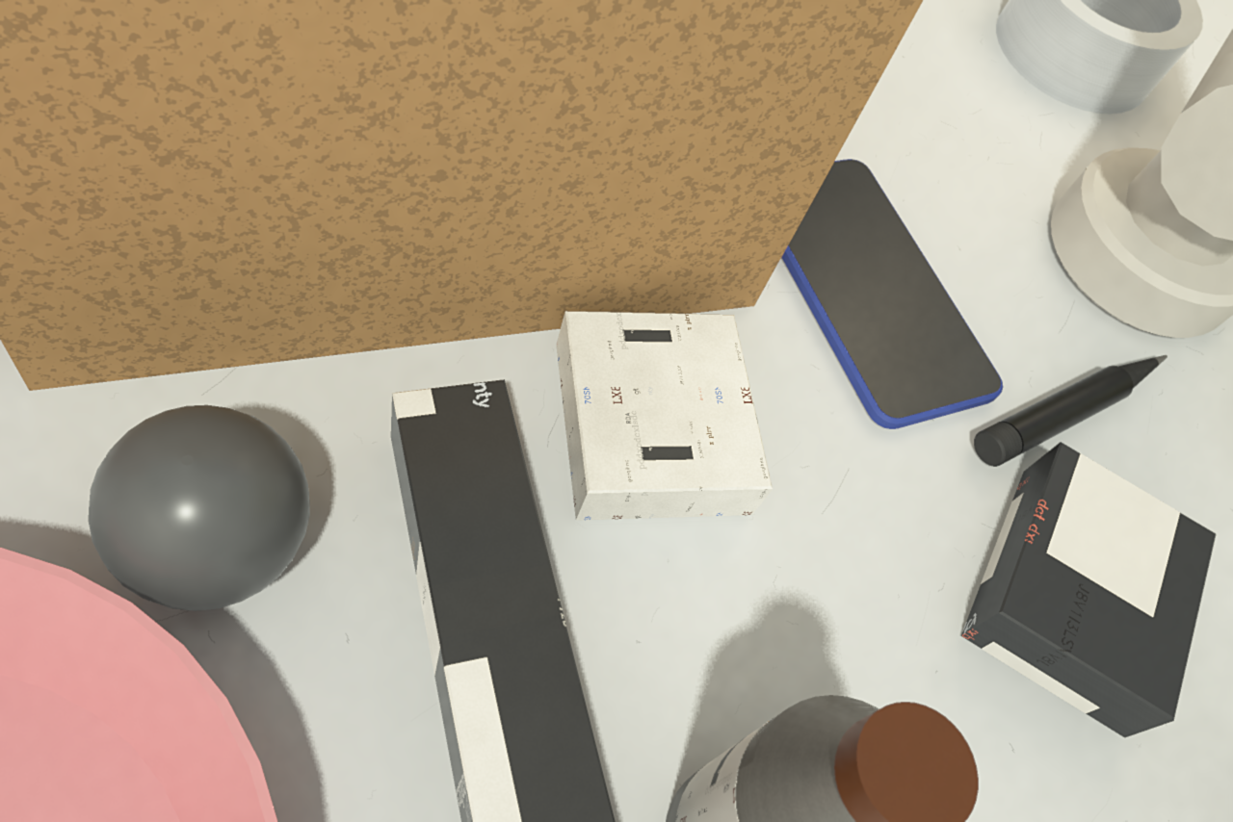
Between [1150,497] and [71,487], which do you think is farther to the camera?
[1150,497]

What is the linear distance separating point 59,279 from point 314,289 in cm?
8.1

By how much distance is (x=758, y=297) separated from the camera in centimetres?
45.5

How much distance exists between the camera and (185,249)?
1.065 feet

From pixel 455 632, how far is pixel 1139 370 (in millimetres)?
350

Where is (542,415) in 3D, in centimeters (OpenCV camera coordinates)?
(-3.0, 0.2, 40.7)

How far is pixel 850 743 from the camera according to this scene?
232 mm

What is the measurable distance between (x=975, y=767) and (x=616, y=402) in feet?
0.65

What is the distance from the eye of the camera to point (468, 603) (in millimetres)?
324

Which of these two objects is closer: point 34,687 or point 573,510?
point 34,687

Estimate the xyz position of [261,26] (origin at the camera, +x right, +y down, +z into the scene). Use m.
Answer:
(-0.094, -0.101, 0.261)

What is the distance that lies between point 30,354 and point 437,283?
0.14 metres

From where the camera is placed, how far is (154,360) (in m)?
0.37

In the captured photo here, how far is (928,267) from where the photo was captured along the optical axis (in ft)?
1.59

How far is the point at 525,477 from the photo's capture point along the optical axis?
351mm

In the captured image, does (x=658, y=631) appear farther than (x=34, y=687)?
Yes

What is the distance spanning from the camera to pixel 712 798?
288mm
